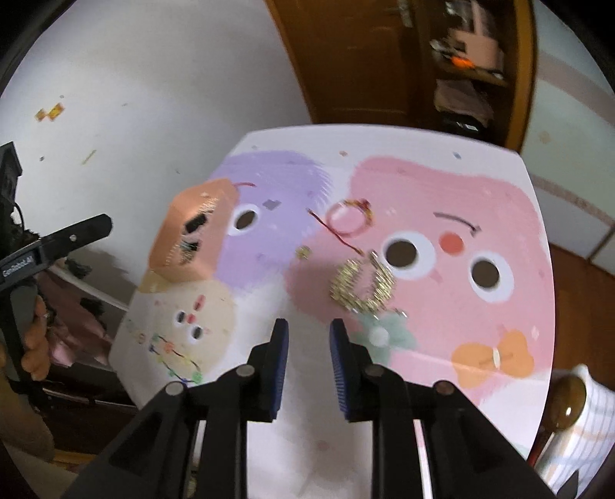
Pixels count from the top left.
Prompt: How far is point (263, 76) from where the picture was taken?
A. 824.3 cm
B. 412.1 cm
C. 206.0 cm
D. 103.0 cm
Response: D

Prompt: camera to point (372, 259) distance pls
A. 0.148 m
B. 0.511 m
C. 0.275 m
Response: C

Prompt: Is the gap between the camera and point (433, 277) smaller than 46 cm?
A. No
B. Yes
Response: B

